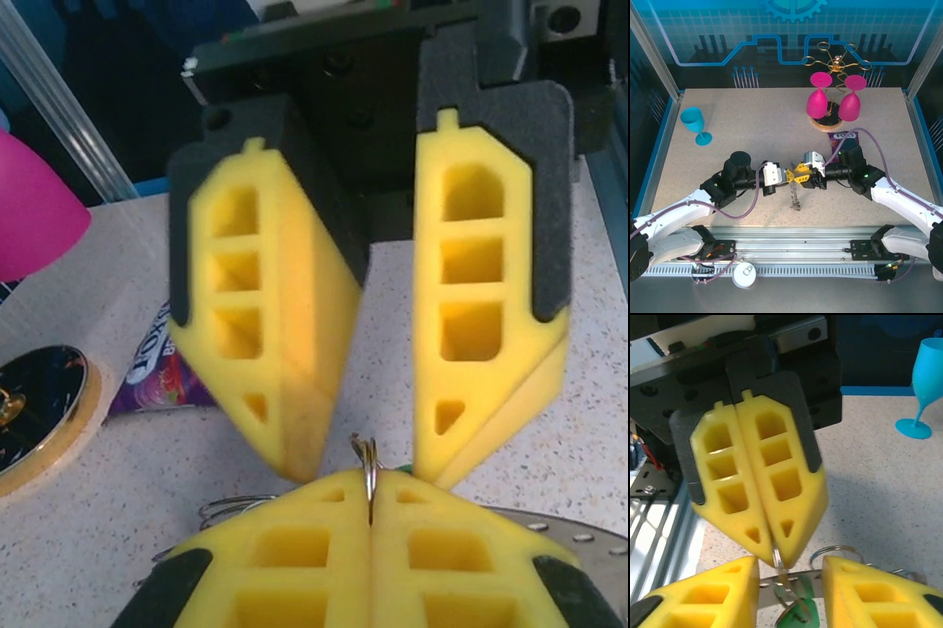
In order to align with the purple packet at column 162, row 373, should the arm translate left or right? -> left
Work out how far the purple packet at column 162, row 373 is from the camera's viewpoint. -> 40.9 centimetres
